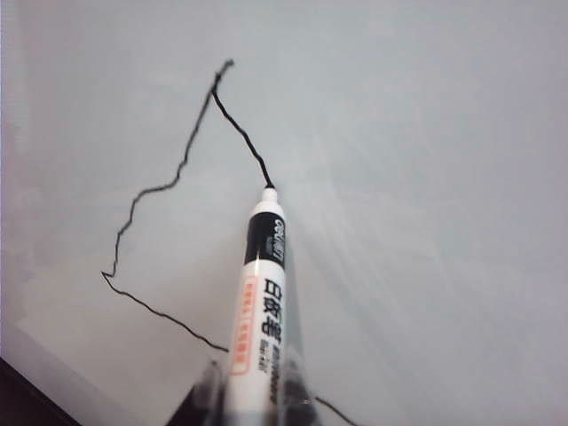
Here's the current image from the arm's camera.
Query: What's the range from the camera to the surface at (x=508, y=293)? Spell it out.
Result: Fourteen centimetres
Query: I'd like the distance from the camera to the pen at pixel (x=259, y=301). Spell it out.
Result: Eleven centimetres
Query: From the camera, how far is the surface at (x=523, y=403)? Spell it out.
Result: Fifteen centimetres
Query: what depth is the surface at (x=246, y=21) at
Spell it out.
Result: Seventeen centimetres
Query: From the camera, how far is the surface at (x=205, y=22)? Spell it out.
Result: Eighteen centimetres
